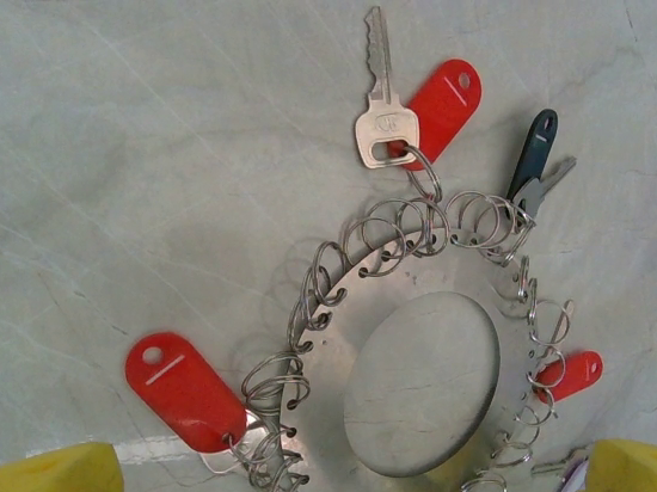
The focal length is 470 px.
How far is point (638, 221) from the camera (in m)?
0.267
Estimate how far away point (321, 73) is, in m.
0.155
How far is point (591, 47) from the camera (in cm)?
21.6
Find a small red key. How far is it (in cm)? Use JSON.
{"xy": [583, 364], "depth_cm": 26.0}
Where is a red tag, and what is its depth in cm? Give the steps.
Pixel: (171, 376)
Opposite edges: (161, 418), (211, 368)
Size in the image = √((211 - 161)² + (418 - 368)²) = 71 px
Actual size ≈ 2.2 cm
Distance = focal length × actual size / size in the image = 470 × 2.2 / 71 = 14.6 cm
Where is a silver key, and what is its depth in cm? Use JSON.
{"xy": [386, 122], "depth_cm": 17.0}
